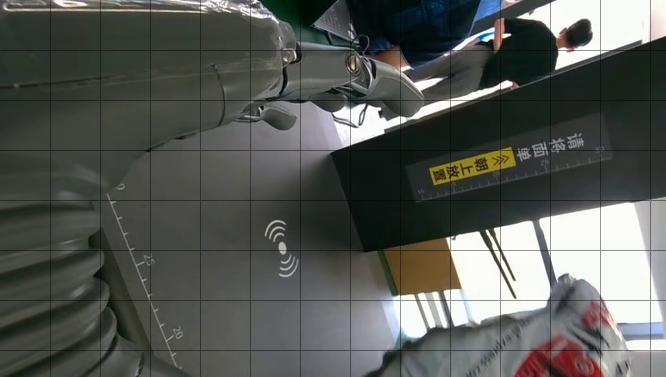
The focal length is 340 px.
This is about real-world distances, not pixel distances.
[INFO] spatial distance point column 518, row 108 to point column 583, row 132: 2.5in
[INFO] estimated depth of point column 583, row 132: 13.1in
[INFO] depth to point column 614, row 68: 12.4in
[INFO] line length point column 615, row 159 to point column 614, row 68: 3.3in
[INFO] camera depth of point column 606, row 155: 13.0in
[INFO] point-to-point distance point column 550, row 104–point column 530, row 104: 0.7in
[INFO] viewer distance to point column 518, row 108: 14.0in
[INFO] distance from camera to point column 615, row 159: 12.9in
